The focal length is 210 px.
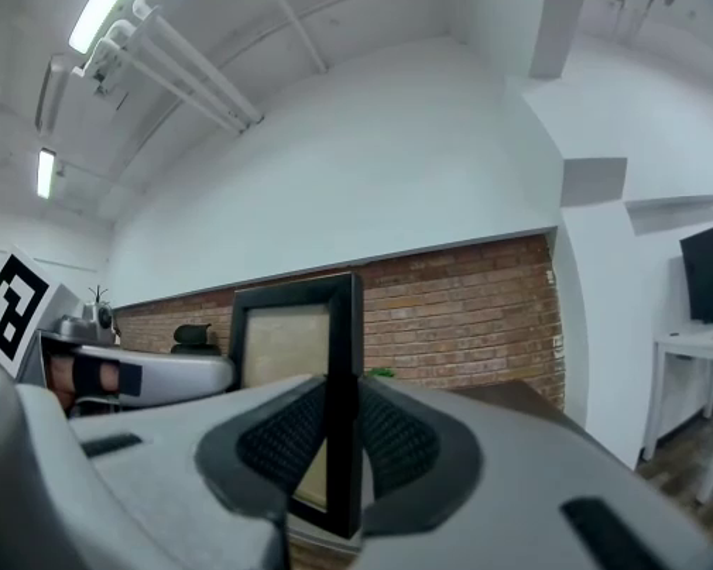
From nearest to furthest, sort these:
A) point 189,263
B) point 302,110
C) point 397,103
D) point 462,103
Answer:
point 462,103 < point 397,103 < point 302,110 < point 189,263

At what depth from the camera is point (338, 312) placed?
11.5 centimetres

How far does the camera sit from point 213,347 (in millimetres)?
1385

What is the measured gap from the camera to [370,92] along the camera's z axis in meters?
1.097

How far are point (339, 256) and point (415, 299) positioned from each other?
0.437 meters

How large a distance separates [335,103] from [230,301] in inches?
62.67

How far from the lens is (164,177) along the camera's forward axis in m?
1.879

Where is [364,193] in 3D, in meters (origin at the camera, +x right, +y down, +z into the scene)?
(0.045, -0.464, 1.032)

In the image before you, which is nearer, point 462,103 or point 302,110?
point 462,103

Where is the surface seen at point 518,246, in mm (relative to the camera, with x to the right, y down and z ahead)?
(801, -183, 903)

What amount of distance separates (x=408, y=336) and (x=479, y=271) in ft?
1.540

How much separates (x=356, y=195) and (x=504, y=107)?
99.2 centimetres

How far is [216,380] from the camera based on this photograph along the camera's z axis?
0.119 m

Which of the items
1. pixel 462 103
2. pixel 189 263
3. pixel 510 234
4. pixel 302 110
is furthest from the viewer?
pixel 189 263

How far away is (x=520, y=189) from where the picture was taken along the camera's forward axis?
2.617ft

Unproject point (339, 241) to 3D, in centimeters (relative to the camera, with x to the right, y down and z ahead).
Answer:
(-8.5, -21.6, 104.9)

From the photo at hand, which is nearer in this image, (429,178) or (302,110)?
(429,178)

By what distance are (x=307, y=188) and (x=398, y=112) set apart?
0.712 metres

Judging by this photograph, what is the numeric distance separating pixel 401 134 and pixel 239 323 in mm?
1254

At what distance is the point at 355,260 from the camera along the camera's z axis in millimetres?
1031

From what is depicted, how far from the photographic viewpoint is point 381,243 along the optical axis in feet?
3.225

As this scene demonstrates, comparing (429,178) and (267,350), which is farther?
(429,178)

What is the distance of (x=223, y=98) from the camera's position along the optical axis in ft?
3.686
